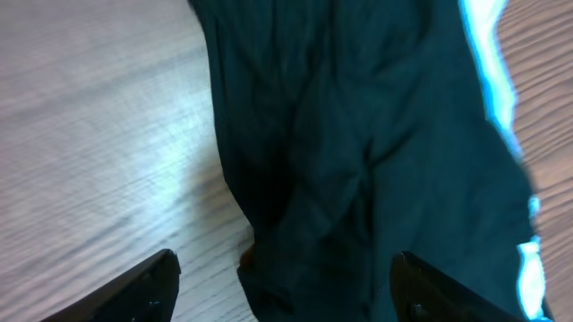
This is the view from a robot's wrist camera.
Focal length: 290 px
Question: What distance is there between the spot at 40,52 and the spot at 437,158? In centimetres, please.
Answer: approximately 27.3 centimeters

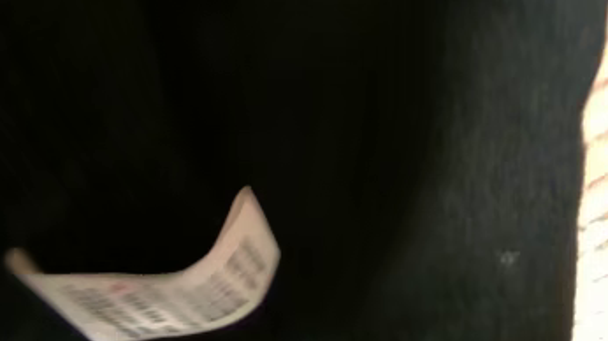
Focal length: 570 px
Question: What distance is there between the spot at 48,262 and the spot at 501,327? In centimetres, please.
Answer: approximately 9.3 centimeters

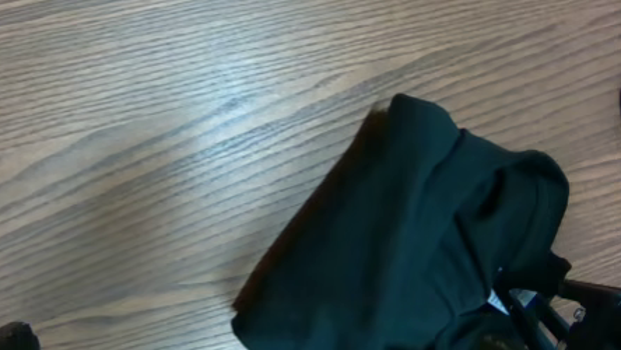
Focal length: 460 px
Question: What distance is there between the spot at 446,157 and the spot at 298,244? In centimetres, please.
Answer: approximately 11.2 centimeters

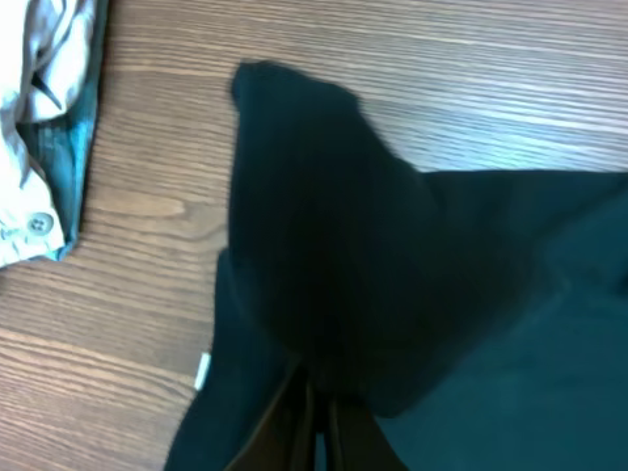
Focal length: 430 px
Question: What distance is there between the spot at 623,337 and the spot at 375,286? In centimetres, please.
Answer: approximately 15.5 centimeters

